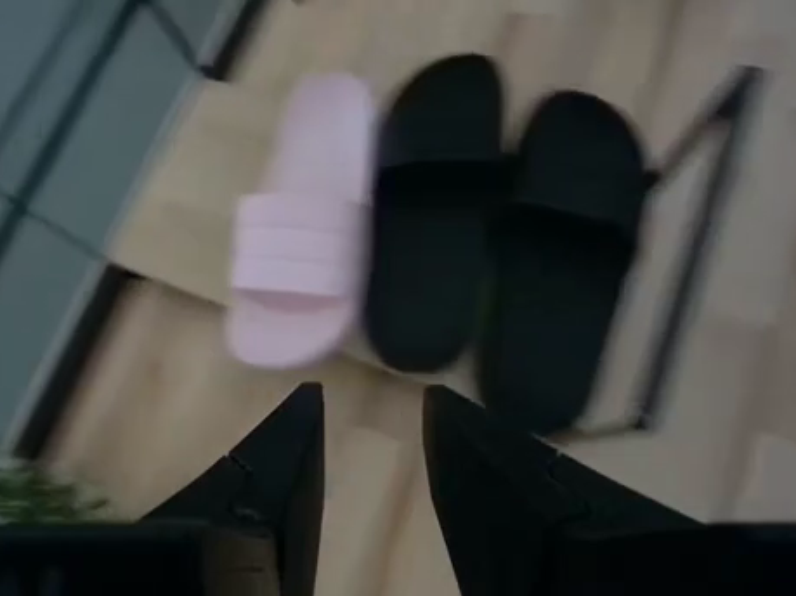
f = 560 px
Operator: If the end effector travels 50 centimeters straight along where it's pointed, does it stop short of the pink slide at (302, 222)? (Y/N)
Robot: N.
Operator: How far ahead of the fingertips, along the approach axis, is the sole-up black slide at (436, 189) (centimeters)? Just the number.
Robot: 33.0
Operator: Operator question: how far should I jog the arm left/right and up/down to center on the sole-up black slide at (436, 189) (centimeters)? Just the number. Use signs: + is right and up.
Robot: (7.3, 0.2)
